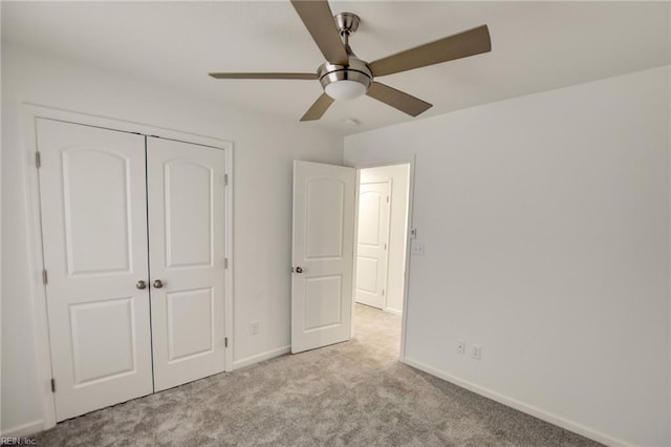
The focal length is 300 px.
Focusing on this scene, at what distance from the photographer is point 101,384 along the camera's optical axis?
2088 millimetres

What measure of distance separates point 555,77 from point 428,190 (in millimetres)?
1170

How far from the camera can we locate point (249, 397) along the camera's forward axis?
2316 millimetres

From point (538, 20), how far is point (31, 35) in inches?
99.9

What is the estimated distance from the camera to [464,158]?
248 cm

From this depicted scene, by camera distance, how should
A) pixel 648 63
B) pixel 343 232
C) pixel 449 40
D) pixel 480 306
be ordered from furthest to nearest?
pixel 343 232 → pixel 480 306 → pixel 648 63 → pixel 449 40

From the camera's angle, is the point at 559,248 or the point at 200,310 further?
the point at 200,310

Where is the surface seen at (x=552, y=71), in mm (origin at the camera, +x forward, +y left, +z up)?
(1798, -1306, 914)

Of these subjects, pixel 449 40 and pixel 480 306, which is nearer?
pixel 449 40

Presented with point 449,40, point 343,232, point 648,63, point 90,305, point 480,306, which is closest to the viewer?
point 449,40

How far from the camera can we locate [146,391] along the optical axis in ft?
7.45

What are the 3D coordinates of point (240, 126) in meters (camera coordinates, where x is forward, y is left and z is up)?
(2.61, 0.83, 0.85)

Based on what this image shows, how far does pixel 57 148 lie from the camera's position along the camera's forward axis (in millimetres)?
1857

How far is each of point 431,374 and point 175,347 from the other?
2215mm

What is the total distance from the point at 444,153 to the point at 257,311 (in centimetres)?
223

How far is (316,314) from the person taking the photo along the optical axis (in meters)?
3.14

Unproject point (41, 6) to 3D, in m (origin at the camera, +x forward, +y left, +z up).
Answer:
(1.35, 1.34, 0.98)

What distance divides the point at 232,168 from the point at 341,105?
1.07 m

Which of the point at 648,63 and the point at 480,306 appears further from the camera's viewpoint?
the point at 480,306

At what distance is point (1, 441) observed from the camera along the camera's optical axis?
5.78 ft

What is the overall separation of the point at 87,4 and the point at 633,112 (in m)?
2.96

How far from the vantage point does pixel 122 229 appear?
209cm

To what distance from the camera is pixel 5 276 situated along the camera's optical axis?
174 cm
